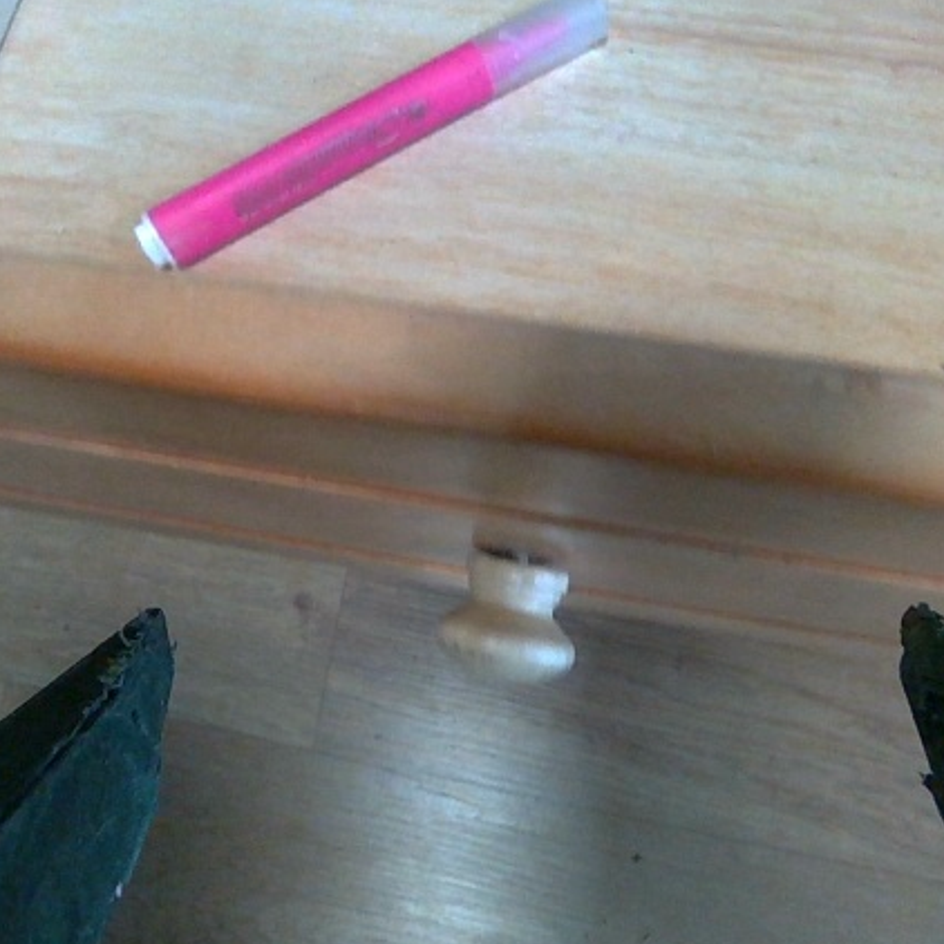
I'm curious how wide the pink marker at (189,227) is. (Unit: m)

0.015 m.

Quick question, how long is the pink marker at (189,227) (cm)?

13.2 cm.

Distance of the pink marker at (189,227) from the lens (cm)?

21.0 cm.

